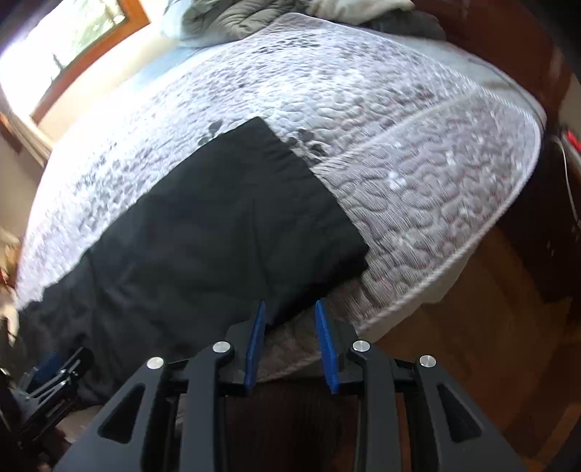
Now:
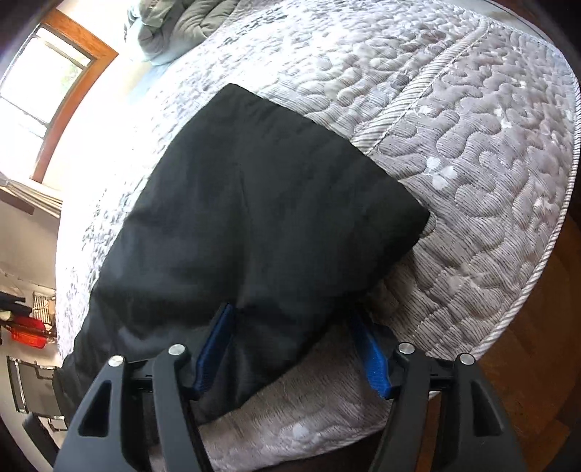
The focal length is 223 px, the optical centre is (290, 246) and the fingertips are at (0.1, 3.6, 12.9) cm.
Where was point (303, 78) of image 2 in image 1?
[323, 104]
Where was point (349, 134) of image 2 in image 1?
[343, 148]
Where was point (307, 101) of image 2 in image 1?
[321, 121]
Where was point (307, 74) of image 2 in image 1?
[326, 102]
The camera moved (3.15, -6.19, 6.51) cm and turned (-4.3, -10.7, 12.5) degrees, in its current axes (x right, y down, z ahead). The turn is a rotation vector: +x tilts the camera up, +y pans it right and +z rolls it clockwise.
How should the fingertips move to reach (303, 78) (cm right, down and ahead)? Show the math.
In image 1: (323, 104)
Lens distortion: too large to triangulate
Estimated depth ≈ 16.5 cm
Right of the camera ≈ 1.2 cm
Down from the camera ≈ -15.8 cm
From the fingertips = (right, down, depth) - fingertips = (1.2, -15.8, 16.5) - (0.1, 3.6, 12.9) = (1.1, -19.4, 3.6) cm
Between the fingers? no
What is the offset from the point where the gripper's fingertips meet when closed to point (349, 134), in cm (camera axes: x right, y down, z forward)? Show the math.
In image 1: (343, 148)
Lens distortion: too large to triangulate
Estimated depth ≈ 14.5 cm
Right of the camera ≈ 4.3 cm
Down from the camera ≈ -8.2 cm
From the fingertips = (right, down, depth) - fingertips = (4.3, -8.2, 14.5) - (0.1, 3.6, 12.9) = (4.2, -11.8, 1.6) cm
Between the fingers? no
